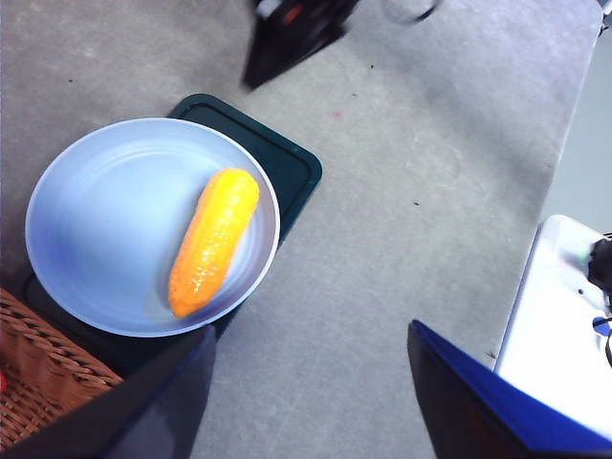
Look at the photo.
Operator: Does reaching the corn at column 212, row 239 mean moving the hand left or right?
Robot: left
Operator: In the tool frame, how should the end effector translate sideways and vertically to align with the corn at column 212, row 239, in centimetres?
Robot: left: 8.5 centimetres and down: 6.3 centimetres
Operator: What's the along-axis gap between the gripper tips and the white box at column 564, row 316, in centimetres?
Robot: 27.2 centimetres
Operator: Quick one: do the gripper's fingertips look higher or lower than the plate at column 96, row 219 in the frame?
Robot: lower
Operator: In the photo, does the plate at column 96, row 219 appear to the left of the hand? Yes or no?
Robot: yes
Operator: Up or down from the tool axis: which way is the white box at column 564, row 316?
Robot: down
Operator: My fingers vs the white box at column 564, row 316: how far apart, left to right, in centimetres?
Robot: right: 24.9 centimetres
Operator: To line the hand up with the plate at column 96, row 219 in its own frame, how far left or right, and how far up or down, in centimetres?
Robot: left: 19.4 centimetres and down: 5.6 centimetres
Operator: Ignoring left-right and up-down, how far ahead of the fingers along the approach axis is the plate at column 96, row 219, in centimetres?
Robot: 26.1 centimetres
